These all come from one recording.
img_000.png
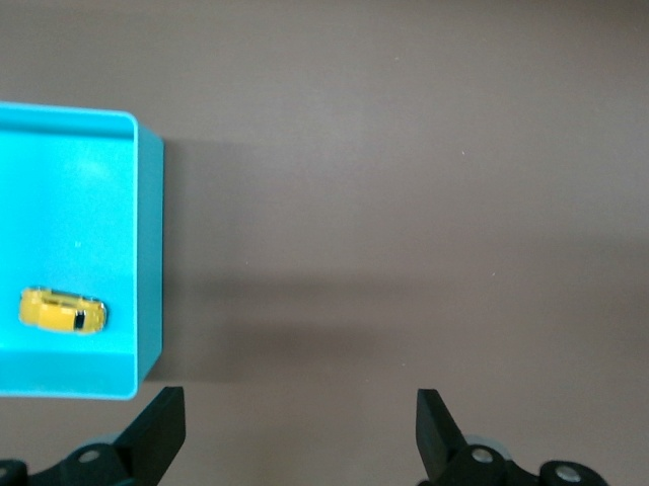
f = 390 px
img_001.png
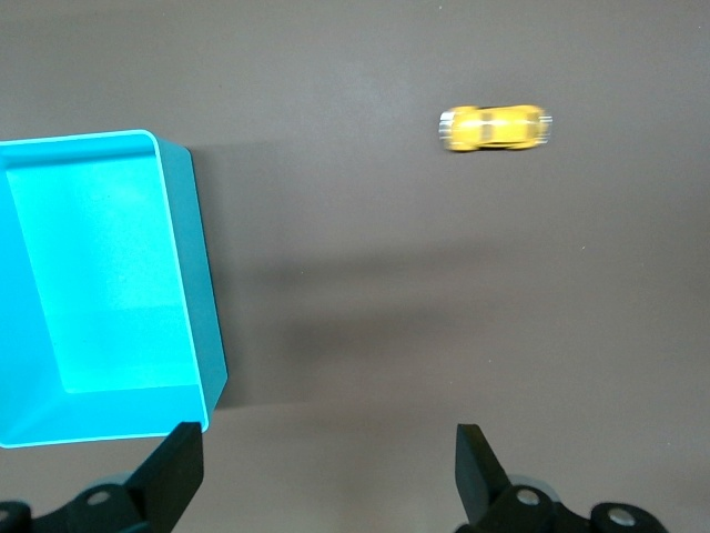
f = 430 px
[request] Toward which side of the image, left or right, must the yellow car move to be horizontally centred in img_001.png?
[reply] left
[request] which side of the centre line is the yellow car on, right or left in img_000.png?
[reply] left
